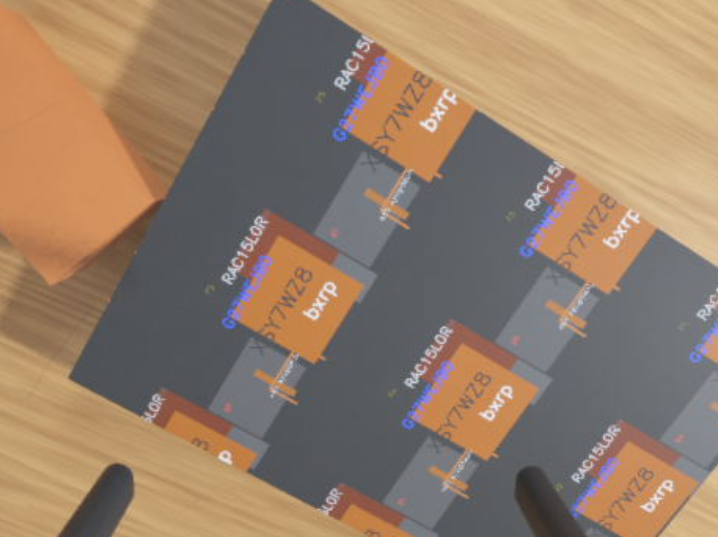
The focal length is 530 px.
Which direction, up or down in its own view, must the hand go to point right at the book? up
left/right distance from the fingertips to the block left 9.1 centimeters
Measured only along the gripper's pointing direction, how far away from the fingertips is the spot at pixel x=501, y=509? approx. 7.0 centimeters
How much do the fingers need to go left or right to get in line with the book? right 3.1 centimeters
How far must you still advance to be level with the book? approx. 7.1 centimeters
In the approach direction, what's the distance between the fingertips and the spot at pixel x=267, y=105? approx. 7.1 centimeters
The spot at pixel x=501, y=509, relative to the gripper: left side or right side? right
